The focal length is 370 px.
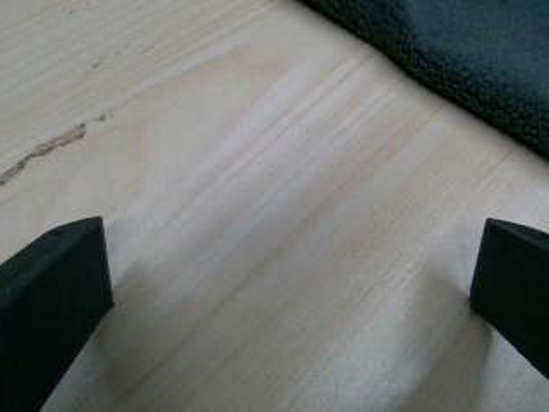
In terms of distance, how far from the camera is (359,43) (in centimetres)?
14.2

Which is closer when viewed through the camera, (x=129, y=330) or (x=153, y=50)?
(x=129, y=330)

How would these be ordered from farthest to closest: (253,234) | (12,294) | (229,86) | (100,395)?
(229,86), (253,234), (100,395), (12,294)

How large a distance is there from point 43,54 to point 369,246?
13.4cm

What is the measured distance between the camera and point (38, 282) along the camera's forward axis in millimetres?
60

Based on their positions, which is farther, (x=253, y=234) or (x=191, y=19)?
(x=191, y=19)

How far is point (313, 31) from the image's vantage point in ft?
0.47

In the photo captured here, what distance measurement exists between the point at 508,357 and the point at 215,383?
7.2 centimetres

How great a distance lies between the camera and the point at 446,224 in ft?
0.36

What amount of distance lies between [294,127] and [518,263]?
0.07 m

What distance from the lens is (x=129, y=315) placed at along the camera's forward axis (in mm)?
94

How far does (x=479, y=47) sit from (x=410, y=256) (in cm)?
8.0

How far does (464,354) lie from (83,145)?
124mm

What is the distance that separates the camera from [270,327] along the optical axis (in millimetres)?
94

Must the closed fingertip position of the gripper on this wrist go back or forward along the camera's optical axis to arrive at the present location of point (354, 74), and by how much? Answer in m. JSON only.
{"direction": "forward", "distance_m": 0.021}

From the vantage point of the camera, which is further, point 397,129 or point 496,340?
point 397,129

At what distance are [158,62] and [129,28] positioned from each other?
2.3 cm

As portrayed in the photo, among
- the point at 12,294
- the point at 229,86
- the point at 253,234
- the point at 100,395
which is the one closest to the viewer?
the point at 12,294

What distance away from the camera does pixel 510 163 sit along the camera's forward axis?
0.393 ft

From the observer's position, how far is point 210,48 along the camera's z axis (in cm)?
13.7

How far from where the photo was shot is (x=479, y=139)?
0.12 meters

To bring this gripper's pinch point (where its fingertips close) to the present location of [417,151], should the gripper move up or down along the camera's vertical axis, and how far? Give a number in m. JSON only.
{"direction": "up", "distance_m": 0.025}

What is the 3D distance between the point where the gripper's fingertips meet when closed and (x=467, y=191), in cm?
5.5

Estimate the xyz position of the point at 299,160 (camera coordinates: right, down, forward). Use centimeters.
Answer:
(0.8, -1.4, 11.7)

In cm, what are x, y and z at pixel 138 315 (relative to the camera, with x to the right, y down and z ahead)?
(-3.5, 2.8, 9.4)

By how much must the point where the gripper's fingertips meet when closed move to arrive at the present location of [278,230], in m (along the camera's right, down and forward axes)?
(-0.003, 0.000, -0.008)

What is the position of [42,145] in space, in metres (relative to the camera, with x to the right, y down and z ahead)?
(-0.075, -0.020, 0.116)
